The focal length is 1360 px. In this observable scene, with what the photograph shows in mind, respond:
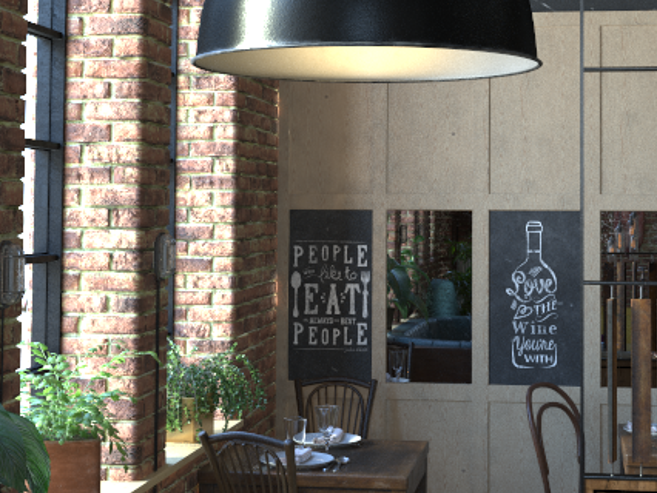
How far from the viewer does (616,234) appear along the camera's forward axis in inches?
233

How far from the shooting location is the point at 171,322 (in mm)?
5414

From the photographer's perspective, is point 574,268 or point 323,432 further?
point 574,268

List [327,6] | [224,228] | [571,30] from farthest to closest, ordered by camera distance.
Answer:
[571,30] > [224,228] > [327,6]

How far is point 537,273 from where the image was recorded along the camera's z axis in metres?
5.97

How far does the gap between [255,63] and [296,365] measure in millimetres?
4032

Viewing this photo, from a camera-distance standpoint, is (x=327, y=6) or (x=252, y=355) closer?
(x=327, y=6)

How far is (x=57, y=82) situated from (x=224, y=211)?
1311 millimetres

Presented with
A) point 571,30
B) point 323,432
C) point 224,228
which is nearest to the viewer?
point 323,432

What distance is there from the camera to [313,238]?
6.14m

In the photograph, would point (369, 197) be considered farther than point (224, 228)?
Yes

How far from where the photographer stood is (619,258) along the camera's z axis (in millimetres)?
5908

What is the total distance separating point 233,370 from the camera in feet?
16.2

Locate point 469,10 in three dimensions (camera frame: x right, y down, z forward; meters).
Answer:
(0.19, -0.32, 1.82)

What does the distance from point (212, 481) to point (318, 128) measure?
1883mm

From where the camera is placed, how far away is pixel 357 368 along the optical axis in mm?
6120

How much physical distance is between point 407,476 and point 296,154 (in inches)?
74.1

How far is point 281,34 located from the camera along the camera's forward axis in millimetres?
1815

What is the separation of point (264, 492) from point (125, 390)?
652mm

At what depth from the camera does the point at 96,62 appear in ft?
13.7

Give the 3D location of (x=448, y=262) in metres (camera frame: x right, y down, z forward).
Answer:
(0.53, 0.07, 6.04)

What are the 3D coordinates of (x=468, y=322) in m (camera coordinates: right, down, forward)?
(0.62, 0.33, 6.03)

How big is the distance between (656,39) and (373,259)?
5.17 ft
